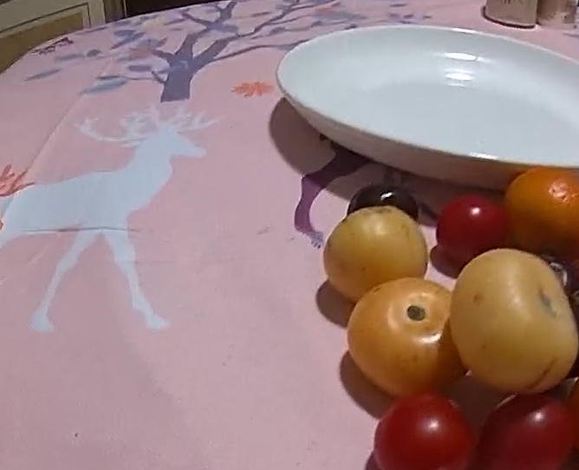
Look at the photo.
> What is the depth value of pixel column 399, row 354? Use a full sentence.
Pixel column 399, row 354 appears at a camera distance of 0.162 metres.
> How far does pixel column 341, row 156 lie from the point of view of this shot? Use a full sentence.
The depth of pixel column 341, row 156 is 0.314 metres.
> distance camera pixel column 9, row 38
Use a full sentence.
The depth of pixel column 9, row 38 is 1.298 metres.
> Given pixel column 116, row 234 and pixel column 566, row 187, return the one closer to the camera. Use a full sentence.
Between pixel column 566, row 187 and pixel column 116, row 234, the nearer to the camera turns out to be pixel column 566, row 187.
> Camera distance of pixel column 25, row 362? Use a full sentence.
From where the picture was taken, pixel column 25, row 362 is about 0.196 metres away.
> Does the gap between the lens and pixel column 256, row 434 exceed 0.3 metres?
No
